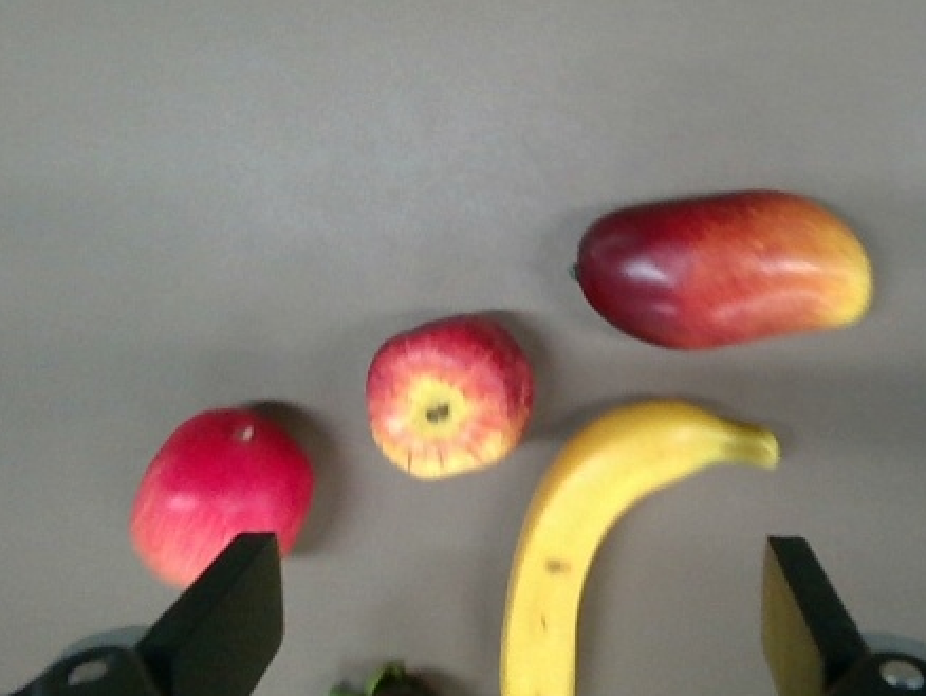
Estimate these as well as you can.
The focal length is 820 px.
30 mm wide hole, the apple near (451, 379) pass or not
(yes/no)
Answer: no
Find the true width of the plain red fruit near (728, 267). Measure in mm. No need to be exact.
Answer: 61 mm
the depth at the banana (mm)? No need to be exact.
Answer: 357 mm
